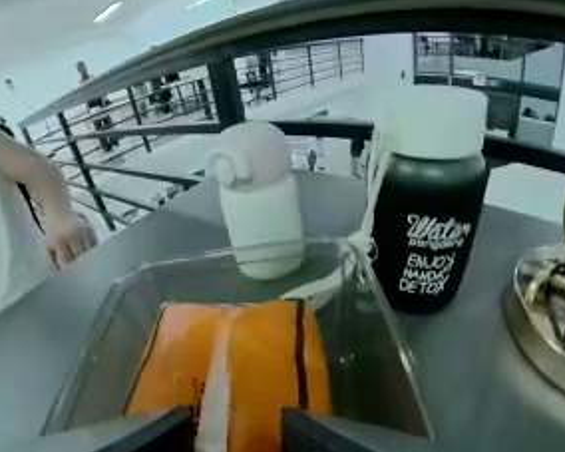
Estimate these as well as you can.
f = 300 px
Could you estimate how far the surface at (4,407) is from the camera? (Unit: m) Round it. 0.19
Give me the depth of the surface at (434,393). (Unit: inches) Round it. 8
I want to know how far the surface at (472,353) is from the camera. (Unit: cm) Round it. 21
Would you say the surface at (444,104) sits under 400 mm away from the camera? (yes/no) Yes.
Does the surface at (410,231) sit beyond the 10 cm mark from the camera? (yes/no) Yes.
